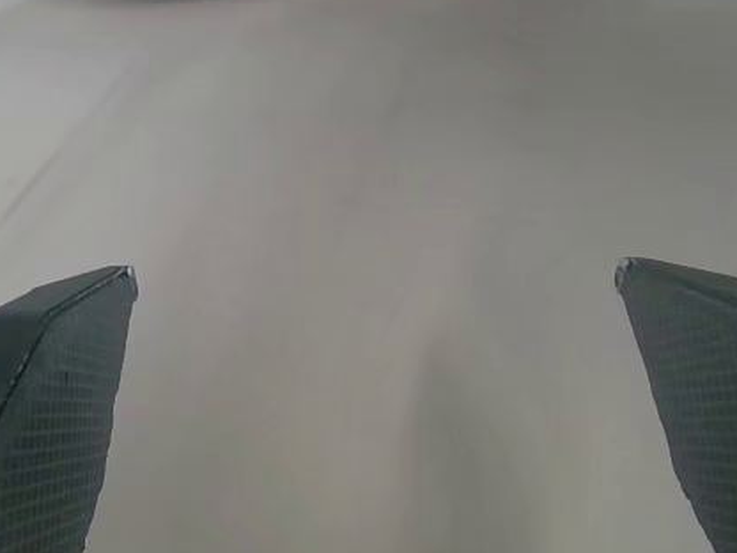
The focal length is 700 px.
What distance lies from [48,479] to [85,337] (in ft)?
0.057

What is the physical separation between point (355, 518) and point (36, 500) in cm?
8.0

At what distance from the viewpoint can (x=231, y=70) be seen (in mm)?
267

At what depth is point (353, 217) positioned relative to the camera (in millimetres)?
196

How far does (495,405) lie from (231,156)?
12.3cm

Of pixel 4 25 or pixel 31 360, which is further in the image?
pixel 4 25

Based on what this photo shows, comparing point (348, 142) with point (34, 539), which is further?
point (348, 142)

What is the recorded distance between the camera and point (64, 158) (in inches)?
9.53

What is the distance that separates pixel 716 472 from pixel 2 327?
0.261 feet

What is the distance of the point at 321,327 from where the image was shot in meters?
0.170

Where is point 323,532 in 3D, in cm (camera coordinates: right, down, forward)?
(-0.9, 4.8, 13.3)

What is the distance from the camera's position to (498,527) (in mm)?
132

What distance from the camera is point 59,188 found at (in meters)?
0.230

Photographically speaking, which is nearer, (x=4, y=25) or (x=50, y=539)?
(x=50, y=539)

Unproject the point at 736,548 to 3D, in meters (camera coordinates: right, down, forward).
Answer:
(0.039, 0.029, 0.078)

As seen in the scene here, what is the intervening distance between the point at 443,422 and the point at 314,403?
2.8 cm

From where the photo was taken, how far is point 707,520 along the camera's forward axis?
3.29 inches

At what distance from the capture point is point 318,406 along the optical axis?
0.154m

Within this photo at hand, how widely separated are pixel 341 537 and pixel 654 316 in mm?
72

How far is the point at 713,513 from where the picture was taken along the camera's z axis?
0.082 meters

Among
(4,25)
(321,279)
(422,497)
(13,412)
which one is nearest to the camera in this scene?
(13,412)

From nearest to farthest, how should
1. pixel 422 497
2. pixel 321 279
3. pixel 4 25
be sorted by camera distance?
pixel 422 497
pixel 321 279
pixel 4 25

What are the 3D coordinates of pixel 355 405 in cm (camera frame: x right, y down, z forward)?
(-0.3, 2.8, 15.5)
